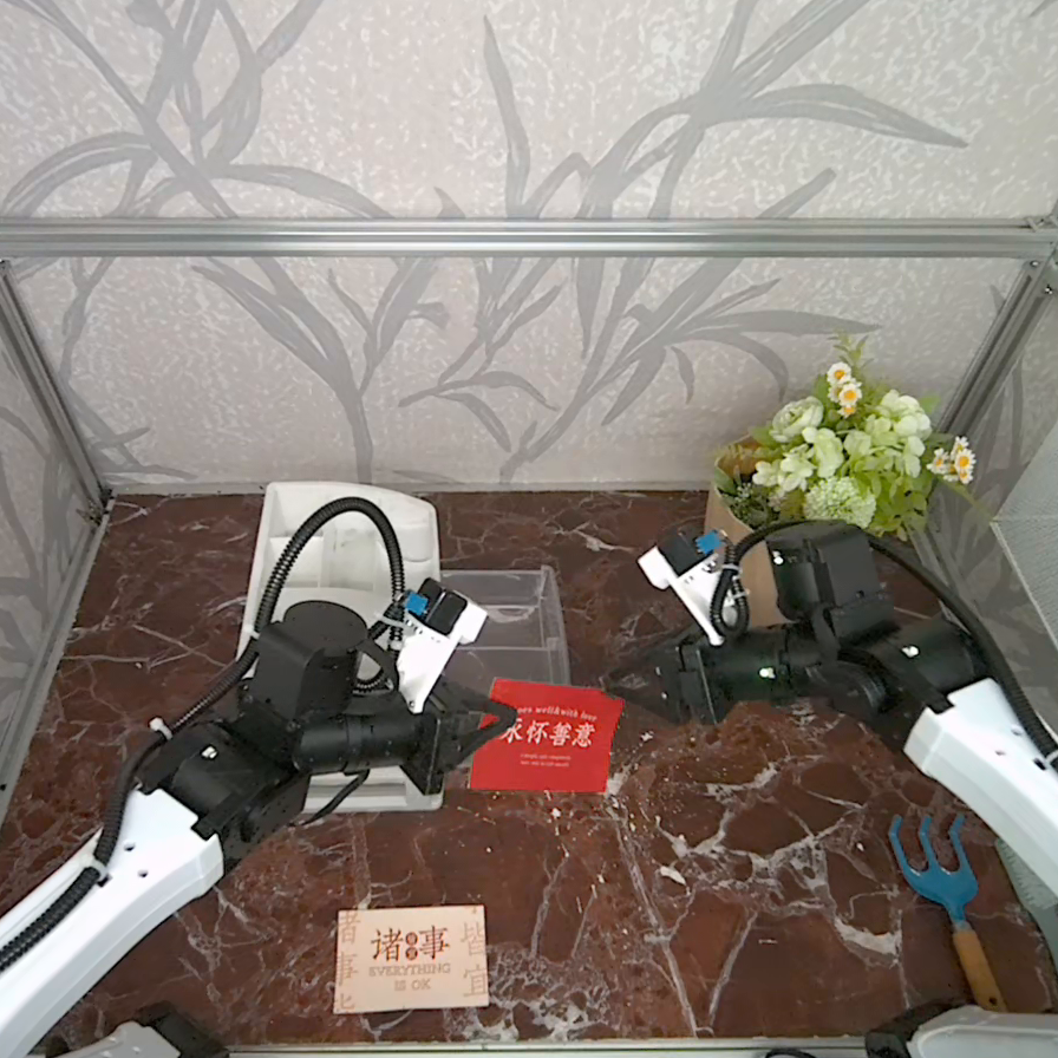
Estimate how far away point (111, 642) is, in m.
1.071
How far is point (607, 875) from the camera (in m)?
0.888
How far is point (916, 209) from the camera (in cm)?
96.9
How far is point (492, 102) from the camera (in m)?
0.878
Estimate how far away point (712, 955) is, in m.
0.838
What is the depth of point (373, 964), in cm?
83.2
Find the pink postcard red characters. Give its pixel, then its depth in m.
(389, 958), 0.836 m
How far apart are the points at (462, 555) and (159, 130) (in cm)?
59.6
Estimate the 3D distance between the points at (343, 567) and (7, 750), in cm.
49.5
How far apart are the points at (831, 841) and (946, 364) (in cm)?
63.2
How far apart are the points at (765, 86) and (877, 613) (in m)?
0.573
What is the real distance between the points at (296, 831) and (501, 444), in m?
0.587
